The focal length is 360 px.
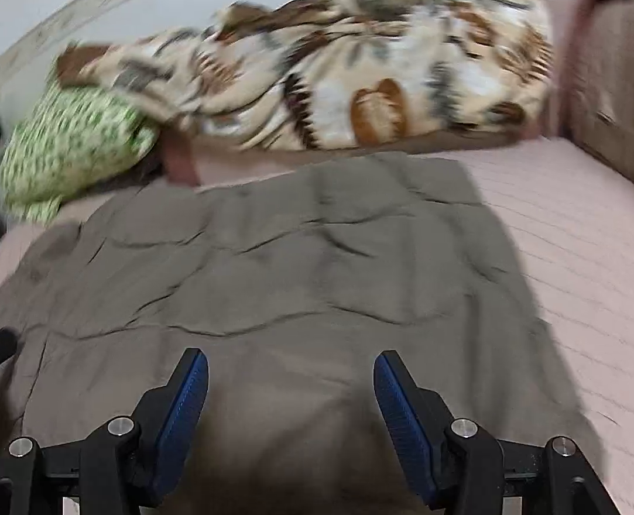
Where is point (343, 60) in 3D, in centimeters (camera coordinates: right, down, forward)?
(5.4, -35.9, 58.8)

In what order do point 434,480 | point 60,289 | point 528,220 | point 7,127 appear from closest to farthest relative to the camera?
point 434,480 < point 60,289 < point 528,220 < point 7,127

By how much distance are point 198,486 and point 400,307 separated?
0.445 feet

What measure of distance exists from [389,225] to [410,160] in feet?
0.298

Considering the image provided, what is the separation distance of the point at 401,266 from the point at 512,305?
6.9 cm

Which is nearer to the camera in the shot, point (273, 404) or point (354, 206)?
point (273, 404)

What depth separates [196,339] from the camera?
181mm

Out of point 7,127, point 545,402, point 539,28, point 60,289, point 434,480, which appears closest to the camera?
point 434,480

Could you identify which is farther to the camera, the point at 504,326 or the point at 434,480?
the point at 504,326

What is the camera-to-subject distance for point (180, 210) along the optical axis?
28.9 cm

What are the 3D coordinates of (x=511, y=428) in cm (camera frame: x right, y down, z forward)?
(8.3, 7.0, 12.2)

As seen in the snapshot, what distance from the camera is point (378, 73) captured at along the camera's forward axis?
22.43 inches

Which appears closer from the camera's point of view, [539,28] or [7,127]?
[539,28]

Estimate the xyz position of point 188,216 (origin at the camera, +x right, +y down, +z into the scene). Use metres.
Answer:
(-0.107, -0.035, 0.286)

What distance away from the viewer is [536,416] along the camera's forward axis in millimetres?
122

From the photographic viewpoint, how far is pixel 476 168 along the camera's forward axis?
1.722ft

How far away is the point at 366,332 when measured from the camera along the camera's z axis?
0.597 feet

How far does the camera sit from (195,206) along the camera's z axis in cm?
29.7

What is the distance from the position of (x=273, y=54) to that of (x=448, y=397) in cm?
66.3

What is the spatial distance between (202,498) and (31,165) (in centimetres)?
84.3

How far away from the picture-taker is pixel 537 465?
0.208ft

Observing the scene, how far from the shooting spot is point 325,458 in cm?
13.7

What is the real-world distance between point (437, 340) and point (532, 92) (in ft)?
1.914
